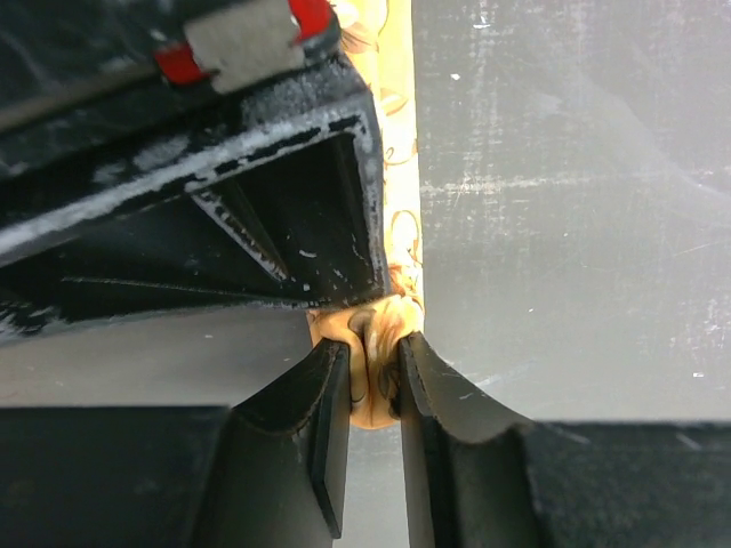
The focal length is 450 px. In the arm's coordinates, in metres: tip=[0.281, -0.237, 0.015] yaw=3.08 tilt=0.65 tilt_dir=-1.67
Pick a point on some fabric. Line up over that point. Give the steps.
Fabric: at (377, 25)
Going straight down, the gripper lands at: (374, 332)
Offset right in the picture ≈ 0.002 m
Offset up in the picture ≈ 0.094 m
Picture right, in the arm's axes = (cos(yaw), sin(yaw)) = (cos(3.08), sin(3.08)) = (-0.998, 0.062)
Picture up, in the arm's axes = (-sin(yaw), cos(yaw)) = (-0.062, -0.998)
Move = offset right * picture right + offset up * picture up = 0.002 * (-0.998, 0.062) + 0.094 * (-0.062, -0.998) = (-0.008, -0.094) m
Goal = tip + move = (0.281, -0.237) + (-0.008, -0.094) = (0.273, -0.331) m
Distance to move = sqrt((-0.008)^2 + (-0.094)^2) = 0.094 m
Lined up to begin with (within 0.02 m)? 0.094 >= 0.02, so no
